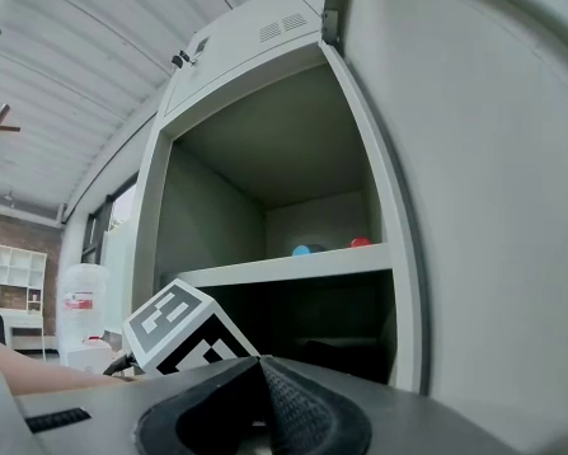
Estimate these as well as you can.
Prompt: Taking 20 cm as the threshold, is point (231, 107) beyond it from the camera?
Response: yes

Prompt: Let me know how far beyond point (386, 224) point (327, 145) sits along the viewing direction. [centimetres] Just the number.
Response: 26.5

Prompt: What distance separates point (113, 177) from point (386, 224) (centimetres)? Just the number.
Response: 290.3

Prompt: What distance separates point (385, 107) from the camera (centimetres)? Just the number.
Response: 11.2

Prompt: Figure out whether point (192, 153) or point (416, 160) is nearer the camera.
Response: point (416, 160)

